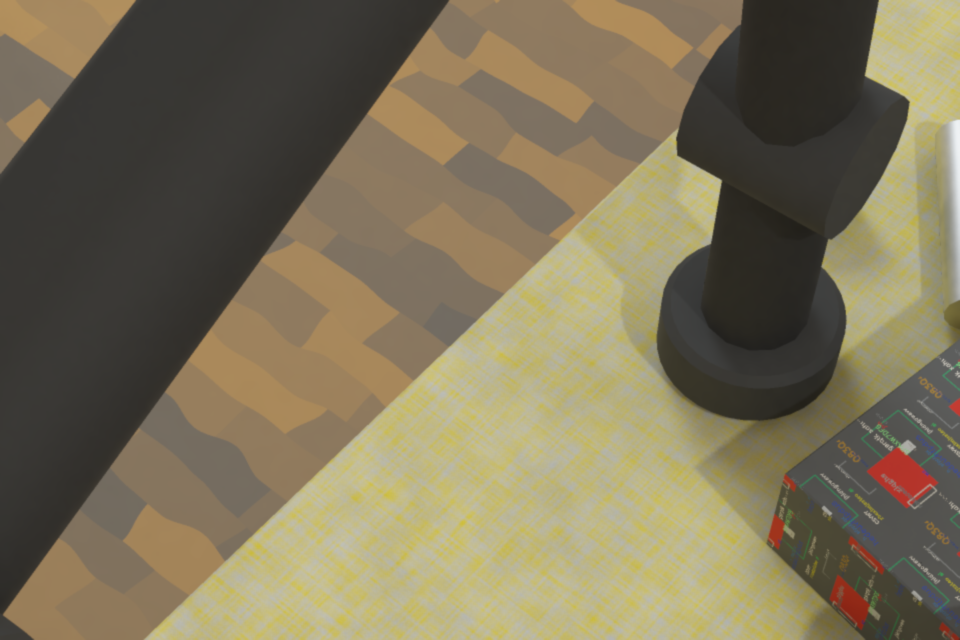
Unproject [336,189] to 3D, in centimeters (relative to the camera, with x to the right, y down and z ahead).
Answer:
(-16.0, -14.6, 218.7)

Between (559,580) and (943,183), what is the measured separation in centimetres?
28.5

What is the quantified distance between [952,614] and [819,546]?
0.069 metres

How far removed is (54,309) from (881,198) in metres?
0.689

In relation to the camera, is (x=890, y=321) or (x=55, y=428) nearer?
(x=55, y=428)

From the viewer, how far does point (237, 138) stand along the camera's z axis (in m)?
0.367

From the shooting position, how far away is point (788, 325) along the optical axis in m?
0.875

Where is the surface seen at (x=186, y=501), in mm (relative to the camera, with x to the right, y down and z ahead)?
(-293, 181, 1955)

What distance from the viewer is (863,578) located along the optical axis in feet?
2.665

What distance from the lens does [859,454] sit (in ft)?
2.699

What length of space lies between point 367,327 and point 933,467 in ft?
4.258

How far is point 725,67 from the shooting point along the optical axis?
30.64 inches

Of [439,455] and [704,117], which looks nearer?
[704,117]

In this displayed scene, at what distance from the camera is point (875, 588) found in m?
0.809

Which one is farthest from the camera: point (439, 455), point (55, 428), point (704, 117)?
point (439, 455)

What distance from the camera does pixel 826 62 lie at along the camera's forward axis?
72.1cm

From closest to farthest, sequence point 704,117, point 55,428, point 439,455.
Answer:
point 55,428 → point 704,117 → point 439,455

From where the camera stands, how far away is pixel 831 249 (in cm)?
96.3

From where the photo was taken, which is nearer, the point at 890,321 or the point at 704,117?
the point at 704,117

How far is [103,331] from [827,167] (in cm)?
45.7

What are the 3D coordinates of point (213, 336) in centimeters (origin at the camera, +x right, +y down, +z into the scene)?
(-28.2, 1.7, 207.1)

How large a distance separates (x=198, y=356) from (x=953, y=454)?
1.328m

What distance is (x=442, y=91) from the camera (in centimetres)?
227.2
